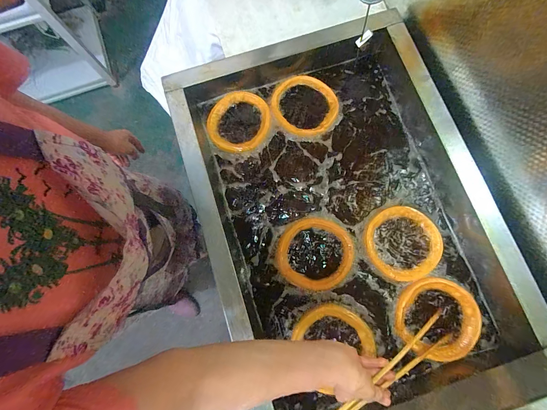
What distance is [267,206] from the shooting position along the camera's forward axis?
0.621m

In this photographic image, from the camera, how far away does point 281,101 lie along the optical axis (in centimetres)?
67.9

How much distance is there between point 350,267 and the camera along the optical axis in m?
0.584

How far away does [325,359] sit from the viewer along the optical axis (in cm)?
37.9

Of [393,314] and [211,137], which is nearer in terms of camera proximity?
[393,314]

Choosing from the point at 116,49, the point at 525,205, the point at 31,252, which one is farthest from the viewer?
the point at 116,49

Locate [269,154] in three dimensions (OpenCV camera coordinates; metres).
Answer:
(-0.009, -0.122, 0.649)

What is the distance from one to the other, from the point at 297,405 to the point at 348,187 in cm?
47.5

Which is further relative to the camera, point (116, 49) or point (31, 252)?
point (116, 49)

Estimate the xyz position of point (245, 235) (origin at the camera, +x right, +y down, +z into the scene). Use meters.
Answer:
(-0.063, 0.069, 0.609)

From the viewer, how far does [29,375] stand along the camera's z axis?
19.2 centimetres

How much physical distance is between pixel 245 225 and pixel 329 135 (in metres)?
0.298

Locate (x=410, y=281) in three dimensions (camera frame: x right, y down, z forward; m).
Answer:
(0.298, 0.166, 0.584)

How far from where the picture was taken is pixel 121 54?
1755 mm

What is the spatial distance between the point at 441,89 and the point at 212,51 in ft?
2.003

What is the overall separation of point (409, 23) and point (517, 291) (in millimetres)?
626

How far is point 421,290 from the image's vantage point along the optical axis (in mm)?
583

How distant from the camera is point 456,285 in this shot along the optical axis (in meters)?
0.568

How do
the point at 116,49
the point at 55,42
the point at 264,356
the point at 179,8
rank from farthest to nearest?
the point at 116,49, the point at 55,42, the point at 179,8, the point at 264,356

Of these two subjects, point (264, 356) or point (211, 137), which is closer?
point (264, 356)

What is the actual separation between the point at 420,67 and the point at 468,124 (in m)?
0.178

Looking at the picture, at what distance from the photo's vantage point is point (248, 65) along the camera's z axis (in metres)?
0.624

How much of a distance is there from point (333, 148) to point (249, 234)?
0.290 m
